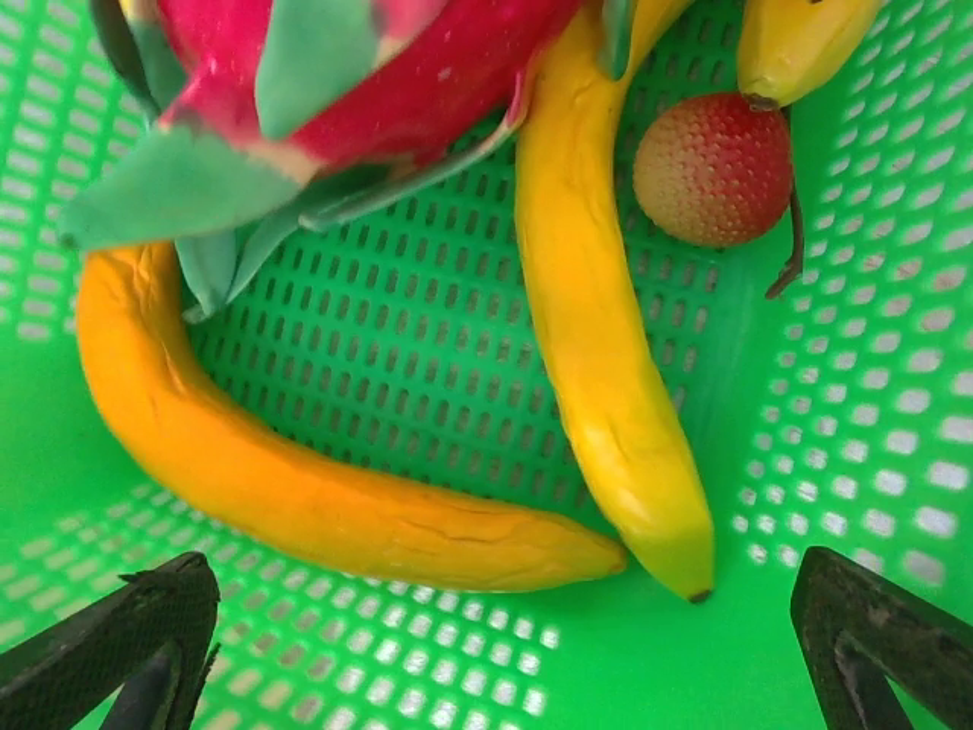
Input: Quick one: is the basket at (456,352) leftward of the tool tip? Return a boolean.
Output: True
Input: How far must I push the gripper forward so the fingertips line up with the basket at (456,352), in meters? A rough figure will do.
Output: 0.10 m
